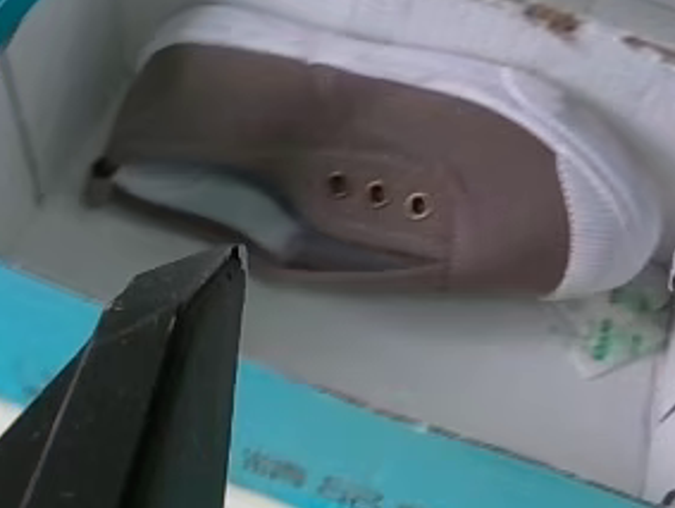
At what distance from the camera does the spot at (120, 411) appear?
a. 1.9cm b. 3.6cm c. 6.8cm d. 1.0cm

c

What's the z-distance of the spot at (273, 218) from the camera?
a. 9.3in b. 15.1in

a

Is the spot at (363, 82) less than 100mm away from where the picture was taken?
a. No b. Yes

a

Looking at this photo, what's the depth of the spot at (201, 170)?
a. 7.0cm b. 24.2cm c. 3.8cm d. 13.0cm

b

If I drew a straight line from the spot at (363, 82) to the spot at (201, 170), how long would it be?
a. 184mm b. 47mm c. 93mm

b

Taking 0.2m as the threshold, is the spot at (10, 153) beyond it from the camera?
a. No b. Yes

b

